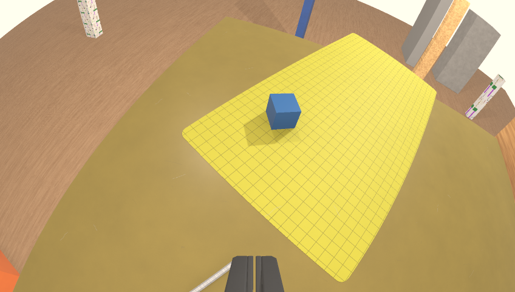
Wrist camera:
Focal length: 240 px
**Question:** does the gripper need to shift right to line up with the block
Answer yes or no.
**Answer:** yes

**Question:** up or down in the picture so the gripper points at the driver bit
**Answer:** down

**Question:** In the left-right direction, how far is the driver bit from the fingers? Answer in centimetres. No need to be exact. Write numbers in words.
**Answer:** left four centimetres

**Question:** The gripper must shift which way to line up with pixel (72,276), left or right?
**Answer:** left

